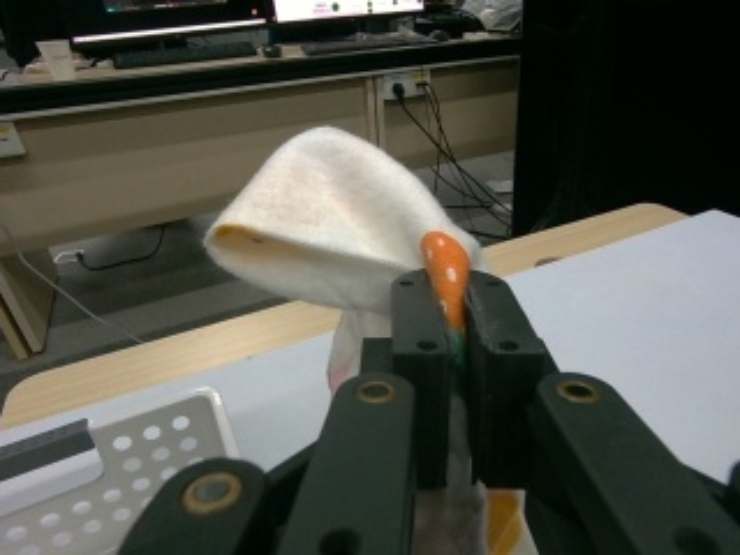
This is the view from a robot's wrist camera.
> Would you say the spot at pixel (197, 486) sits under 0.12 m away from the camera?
yes
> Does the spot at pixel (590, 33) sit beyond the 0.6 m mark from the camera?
yes
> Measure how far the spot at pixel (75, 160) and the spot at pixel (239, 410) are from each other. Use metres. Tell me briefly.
It's about 1.35 m.
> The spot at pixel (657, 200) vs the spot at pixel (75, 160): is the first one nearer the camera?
yes
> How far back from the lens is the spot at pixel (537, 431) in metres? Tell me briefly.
Looks like 0.07 m.
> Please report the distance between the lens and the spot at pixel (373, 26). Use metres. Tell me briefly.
Maybe 1.99 m.
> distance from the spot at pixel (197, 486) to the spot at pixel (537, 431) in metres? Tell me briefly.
Straight line: 0.04 m.
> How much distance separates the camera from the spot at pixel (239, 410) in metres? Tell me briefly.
Close to 0.39 m.
